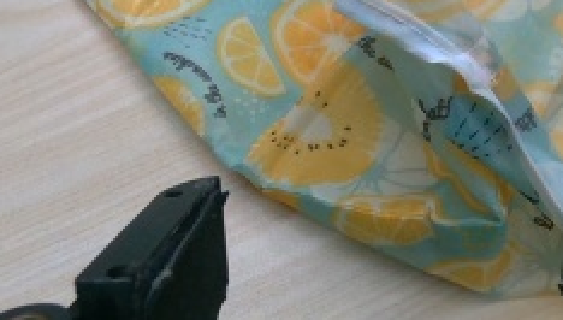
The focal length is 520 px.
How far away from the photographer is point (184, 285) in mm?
79

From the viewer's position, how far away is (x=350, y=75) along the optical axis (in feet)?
0.625

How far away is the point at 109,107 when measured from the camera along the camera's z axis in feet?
0.714

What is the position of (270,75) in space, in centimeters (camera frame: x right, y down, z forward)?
(-0.3, -3.3, 20.8)

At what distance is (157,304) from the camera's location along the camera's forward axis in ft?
0.232

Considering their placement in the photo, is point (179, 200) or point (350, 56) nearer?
point (179, 200)

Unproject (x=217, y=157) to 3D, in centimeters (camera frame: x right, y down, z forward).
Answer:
(-2.3, -0.1, 19.9)

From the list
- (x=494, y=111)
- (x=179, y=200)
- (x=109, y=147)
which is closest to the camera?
(x=179, y=200)

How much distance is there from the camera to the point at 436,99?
5.29 inches

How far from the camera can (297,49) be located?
0.211m

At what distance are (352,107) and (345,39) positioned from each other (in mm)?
35

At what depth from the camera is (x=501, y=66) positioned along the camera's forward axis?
0.125m

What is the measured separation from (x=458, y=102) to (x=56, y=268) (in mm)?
148

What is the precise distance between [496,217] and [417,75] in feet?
0.164

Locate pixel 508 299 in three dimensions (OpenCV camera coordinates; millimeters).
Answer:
(76, 47, 166)

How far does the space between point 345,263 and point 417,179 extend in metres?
0.038

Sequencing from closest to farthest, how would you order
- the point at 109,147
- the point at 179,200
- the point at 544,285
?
the point at 179,200 < the point at 544,285 < the point at 109,147

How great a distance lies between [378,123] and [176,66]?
0.083 meters

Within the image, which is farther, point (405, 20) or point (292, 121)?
point (292, 121)

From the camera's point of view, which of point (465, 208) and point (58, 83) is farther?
point (58, 83)

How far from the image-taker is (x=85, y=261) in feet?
0.633

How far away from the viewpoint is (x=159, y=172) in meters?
0.204

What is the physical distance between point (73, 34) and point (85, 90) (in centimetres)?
2.9
